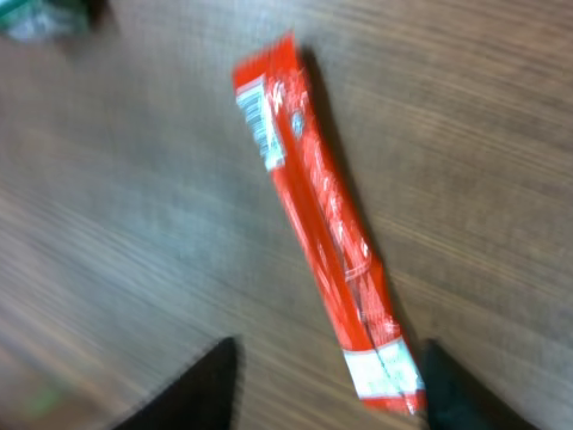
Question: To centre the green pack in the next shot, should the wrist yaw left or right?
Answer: left

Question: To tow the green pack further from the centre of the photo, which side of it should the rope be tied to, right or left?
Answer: left

